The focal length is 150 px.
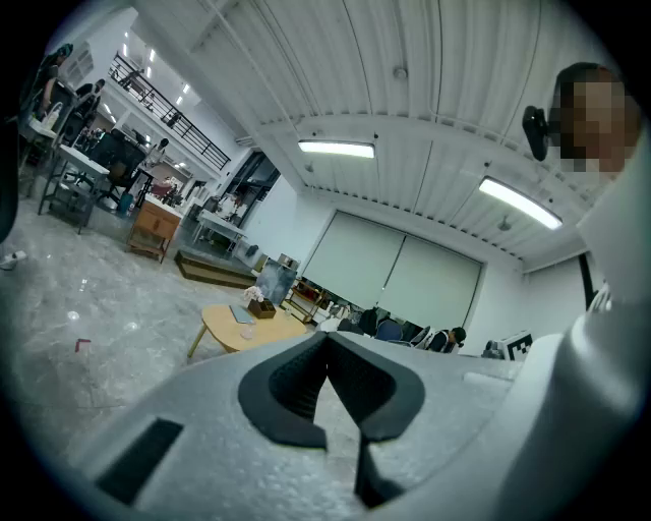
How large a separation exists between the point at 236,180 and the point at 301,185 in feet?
13.46

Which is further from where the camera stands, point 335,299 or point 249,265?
point 249,265

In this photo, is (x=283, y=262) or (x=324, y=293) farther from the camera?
(x=283, y=262)

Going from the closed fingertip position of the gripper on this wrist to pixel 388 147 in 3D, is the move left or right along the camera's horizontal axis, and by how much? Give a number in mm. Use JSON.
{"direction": "right", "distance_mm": 846}

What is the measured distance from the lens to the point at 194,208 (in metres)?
5.72

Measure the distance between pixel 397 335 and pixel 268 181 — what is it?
610.4cm

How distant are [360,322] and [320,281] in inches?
48.31

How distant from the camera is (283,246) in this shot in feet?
12.43

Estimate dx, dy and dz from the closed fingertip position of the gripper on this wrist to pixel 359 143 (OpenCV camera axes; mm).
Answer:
(396, -1400, 1492)

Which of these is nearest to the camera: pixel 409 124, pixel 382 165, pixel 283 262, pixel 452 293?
pixel 409 124

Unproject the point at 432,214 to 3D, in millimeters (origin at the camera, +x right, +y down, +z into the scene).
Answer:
(2061, -786, 2567)

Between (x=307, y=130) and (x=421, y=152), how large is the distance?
1.78 metres

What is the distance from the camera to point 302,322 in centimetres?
274.0

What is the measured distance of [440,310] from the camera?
246.0cm

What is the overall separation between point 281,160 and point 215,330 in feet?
11.64

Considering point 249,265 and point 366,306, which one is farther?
point 249,265

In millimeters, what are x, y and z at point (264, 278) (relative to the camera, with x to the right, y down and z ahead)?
(-1265, 487, 3017)

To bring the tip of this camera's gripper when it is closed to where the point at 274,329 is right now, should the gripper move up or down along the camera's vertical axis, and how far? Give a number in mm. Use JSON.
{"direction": "down", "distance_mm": 541}

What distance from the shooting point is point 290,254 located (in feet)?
11.93

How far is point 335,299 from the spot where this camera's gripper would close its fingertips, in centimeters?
325.9

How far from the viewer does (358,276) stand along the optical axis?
3189mm

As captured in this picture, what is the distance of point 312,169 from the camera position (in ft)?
8.37

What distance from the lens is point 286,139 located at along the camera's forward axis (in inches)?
99.87

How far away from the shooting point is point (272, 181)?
17.066 feet

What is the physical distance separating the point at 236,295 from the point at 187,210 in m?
6.46

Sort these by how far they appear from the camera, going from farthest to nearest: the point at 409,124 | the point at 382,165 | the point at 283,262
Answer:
1. the point at 283,262
2. the point at 382,165
3. the point at 409,124

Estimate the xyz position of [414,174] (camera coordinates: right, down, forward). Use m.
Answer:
(1.340, -1.221, 1.984)
